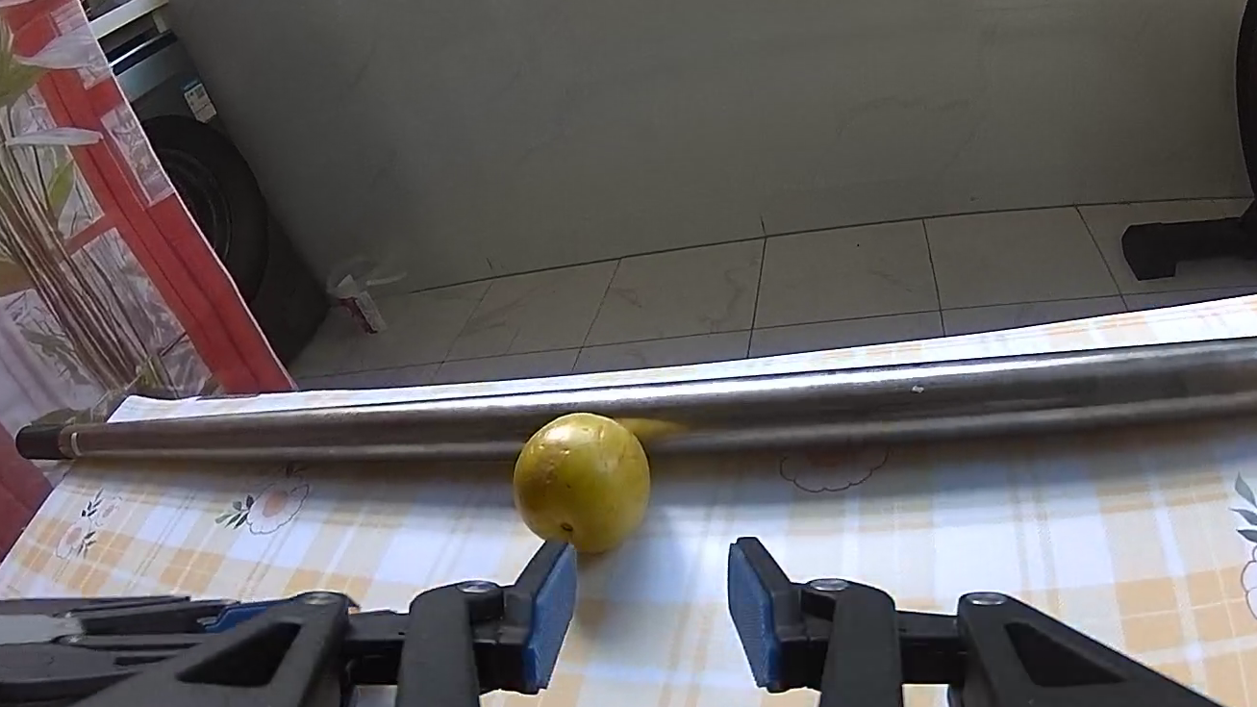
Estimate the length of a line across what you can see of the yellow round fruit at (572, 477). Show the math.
Physical size ≈ 4.6 cm
Edges: (517, 458), (646, 503)
Size in the image = √((646 − 517)² + (503 − 458)²) = 137 px
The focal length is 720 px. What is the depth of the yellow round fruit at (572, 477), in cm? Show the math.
Depth = focal length × physical size ÷ size in the image = 720 × 4.6 ÷ 137 = 24.2 cm
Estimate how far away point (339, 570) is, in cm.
27.6
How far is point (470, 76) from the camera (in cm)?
121.8
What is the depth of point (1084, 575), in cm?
17.7
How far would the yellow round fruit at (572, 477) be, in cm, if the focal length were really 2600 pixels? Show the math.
Depth = focal length × physical size ÷ size in the image = 2600 × 4.6 ÷ 137 = 87.3 cm
